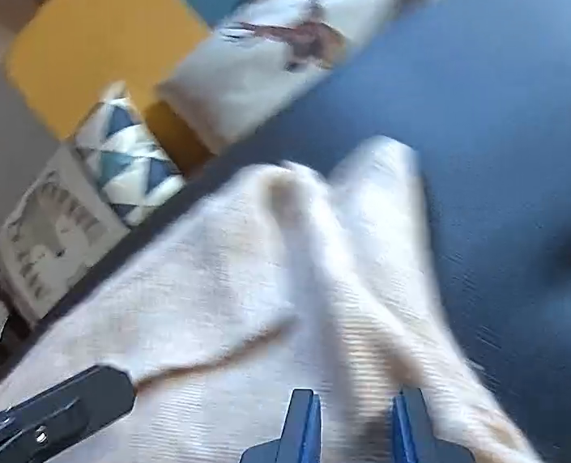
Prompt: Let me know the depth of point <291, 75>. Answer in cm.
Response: 75.2 cm

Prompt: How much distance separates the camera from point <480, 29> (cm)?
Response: 28.9 cm

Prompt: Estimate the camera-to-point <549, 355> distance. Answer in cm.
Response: 12.2 cm

